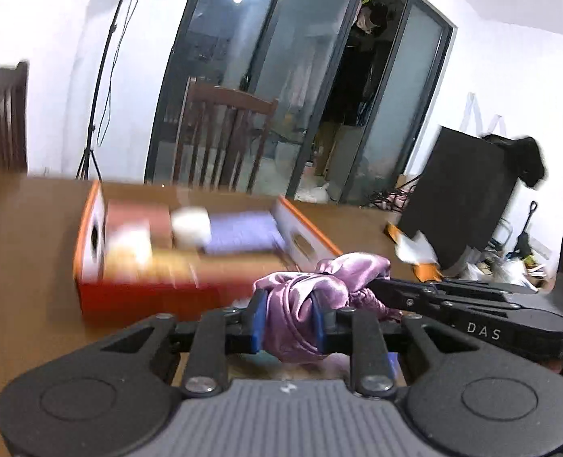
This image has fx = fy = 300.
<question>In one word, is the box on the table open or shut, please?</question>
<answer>Open</answer>
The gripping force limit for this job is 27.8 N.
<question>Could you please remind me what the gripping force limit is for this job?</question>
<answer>27.8 N</answer>
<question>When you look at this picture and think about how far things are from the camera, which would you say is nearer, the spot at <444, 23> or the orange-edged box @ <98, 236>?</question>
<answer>It's the orange-edged box @ <98, 236>.</answer>
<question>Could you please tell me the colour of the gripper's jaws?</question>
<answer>Black</answer>
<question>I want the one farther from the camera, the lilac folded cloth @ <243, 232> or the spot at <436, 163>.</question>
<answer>Probably the spot at <436, 163>.</answer>
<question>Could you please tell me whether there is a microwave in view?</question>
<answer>No, there is no microwave in view.</answer>
